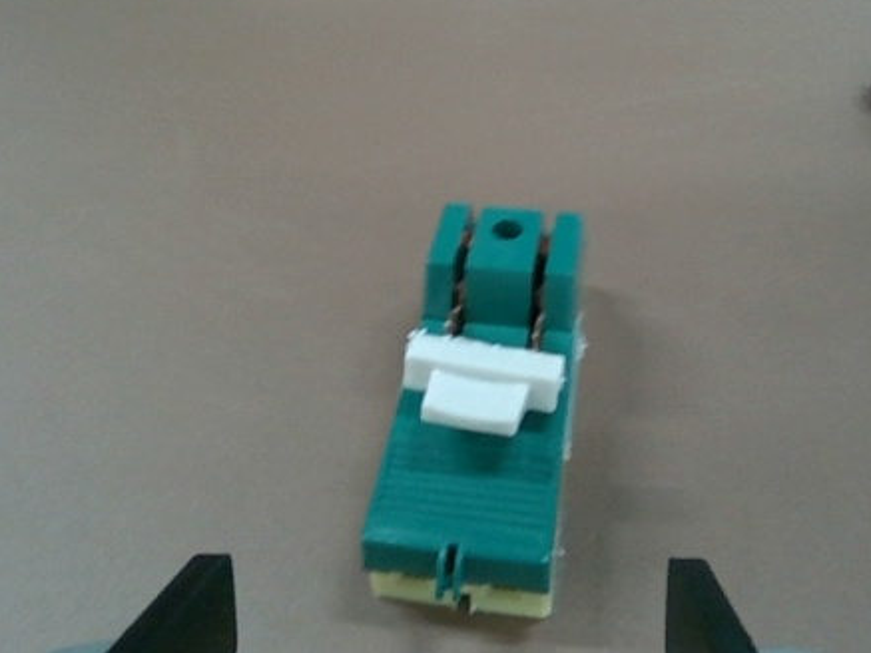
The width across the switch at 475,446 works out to 4 centimetres.
